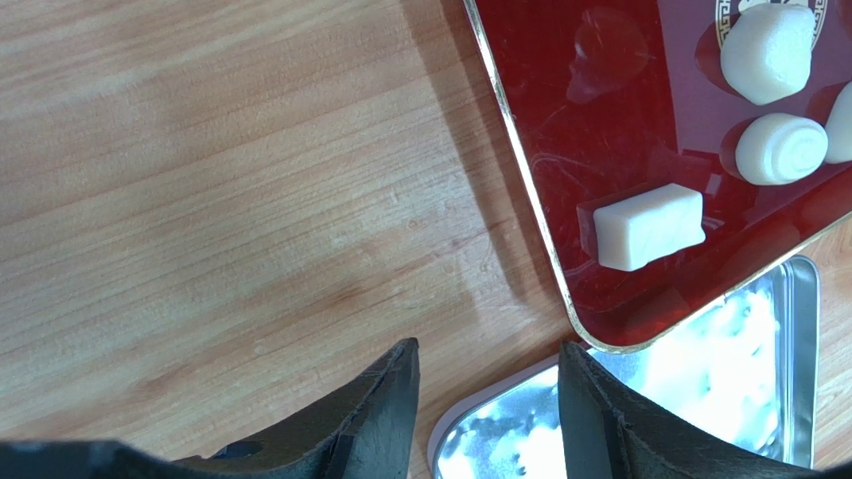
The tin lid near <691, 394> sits 123 mm from the gripper's fingertips.
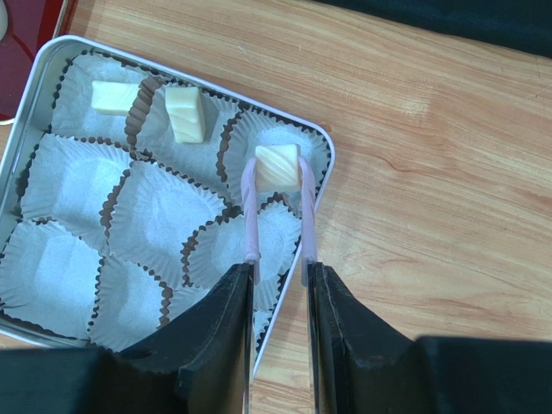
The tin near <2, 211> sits 196 mm from the gripper's fingertips.
